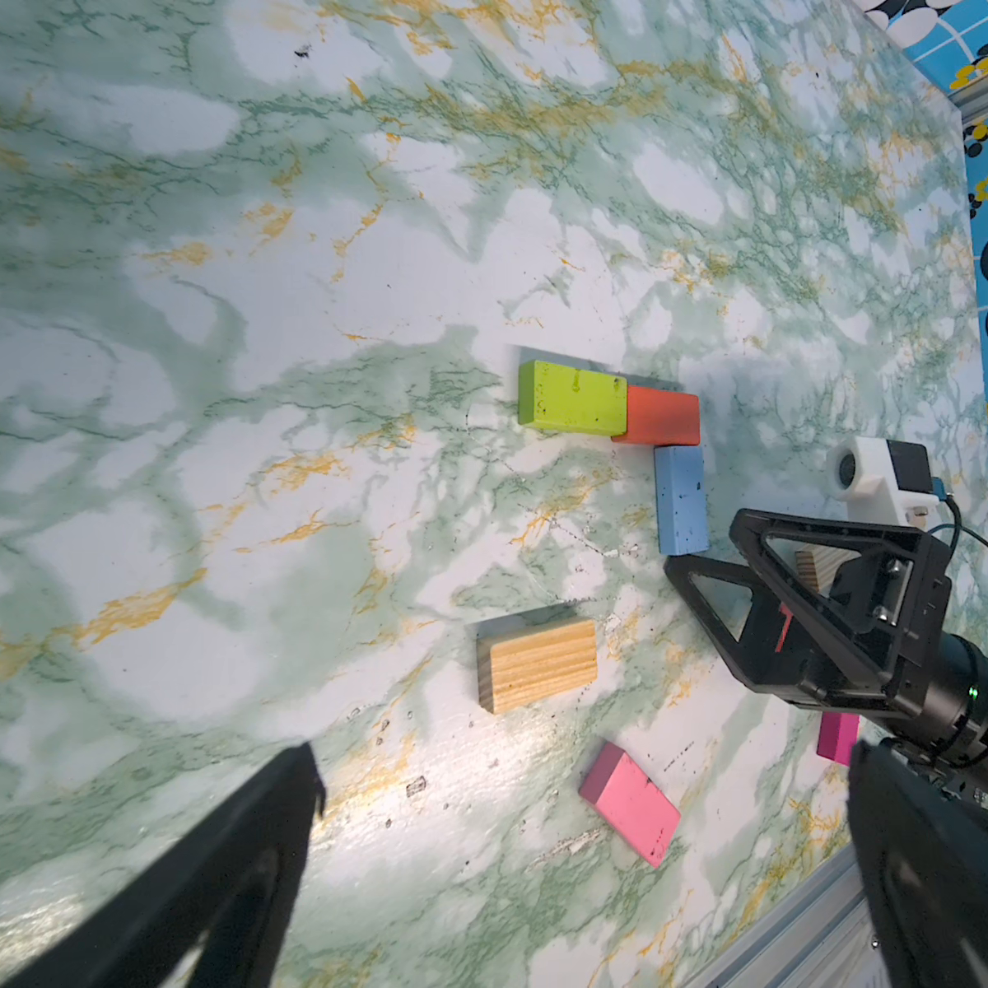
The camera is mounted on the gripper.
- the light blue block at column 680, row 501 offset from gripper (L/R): Right: 7 cm.
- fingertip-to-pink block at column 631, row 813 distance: 23 cm.
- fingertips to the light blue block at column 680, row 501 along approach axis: 22 cm.
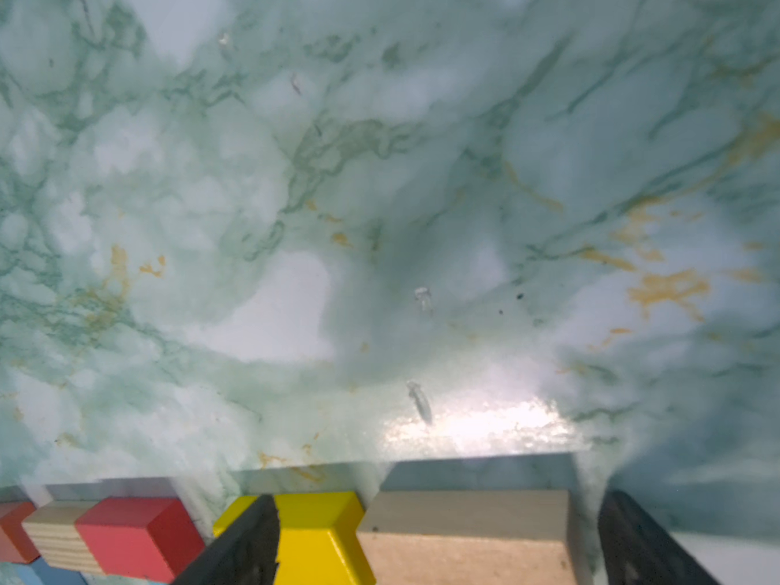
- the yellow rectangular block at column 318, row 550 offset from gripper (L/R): Left: 4 cm.
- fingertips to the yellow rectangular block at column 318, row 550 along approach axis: 1 cm.
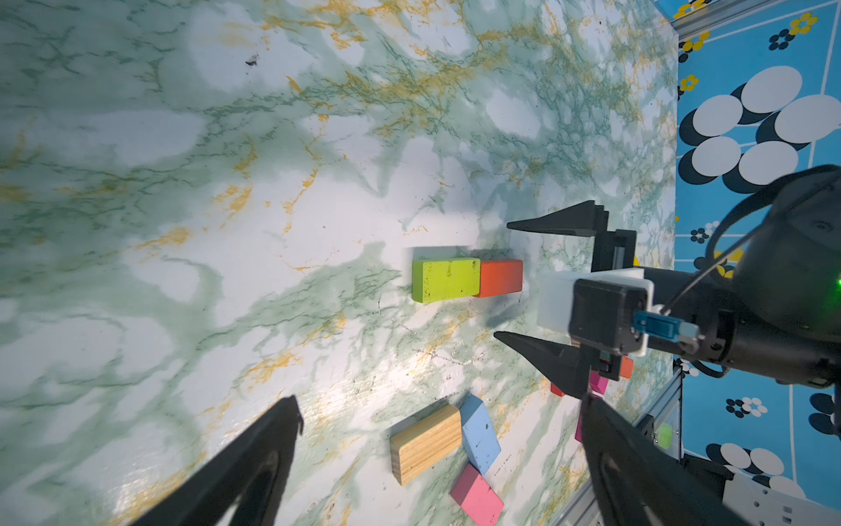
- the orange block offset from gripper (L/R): Right: 6 cm.
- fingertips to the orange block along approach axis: 17 cm.
